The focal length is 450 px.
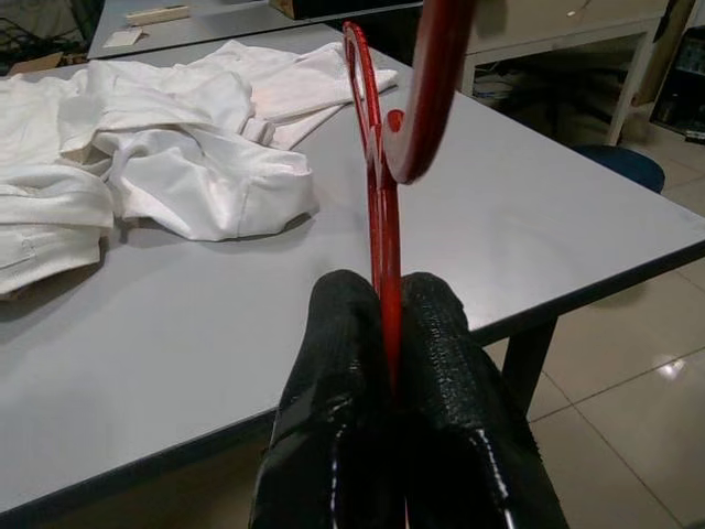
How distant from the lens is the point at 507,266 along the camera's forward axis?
0.254 m

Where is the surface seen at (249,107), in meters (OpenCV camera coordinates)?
(-0.091, -0.137, 0.394)

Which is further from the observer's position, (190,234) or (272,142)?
(272,142)

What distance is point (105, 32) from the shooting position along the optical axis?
33.92 inches

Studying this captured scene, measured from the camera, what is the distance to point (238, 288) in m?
0.250

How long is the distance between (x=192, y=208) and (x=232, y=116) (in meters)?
0.126

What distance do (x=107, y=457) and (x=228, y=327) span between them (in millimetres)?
74

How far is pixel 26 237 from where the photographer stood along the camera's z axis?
24.2cm

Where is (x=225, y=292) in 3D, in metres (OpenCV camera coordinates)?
(-0.070, 0.016, 0.248)

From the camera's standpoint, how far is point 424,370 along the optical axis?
0.064 m

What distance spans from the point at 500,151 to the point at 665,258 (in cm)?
15.2

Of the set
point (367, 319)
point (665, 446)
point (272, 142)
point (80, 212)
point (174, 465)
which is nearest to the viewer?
point (367, 319)

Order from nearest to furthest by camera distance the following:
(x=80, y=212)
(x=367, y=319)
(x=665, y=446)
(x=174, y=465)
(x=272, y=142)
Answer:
(x=367, y=319) → (x=174, y=465) → (x=80, y=212) → (x=272, y=142) → (x=665, y=446)

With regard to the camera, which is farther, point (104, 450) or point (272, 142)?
point (272, 142)

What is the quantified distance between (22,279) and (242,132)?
195 mm

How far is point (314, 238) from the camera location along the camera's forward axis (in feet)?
0.926

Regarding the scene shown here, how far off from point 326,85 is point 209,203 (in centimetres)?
25.7

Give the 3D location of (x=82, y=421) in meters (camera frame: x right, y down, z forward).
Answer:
(-0.115, 0.067, 0.191)

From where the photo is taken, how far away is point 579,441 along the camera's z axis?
0.862m

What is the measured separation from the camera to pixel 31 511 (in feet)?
0.547

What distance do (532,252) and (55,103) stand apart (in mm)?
495

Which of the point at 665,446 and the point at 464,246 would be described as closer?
the point at 464,246

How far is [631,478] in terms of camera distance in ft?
2.654
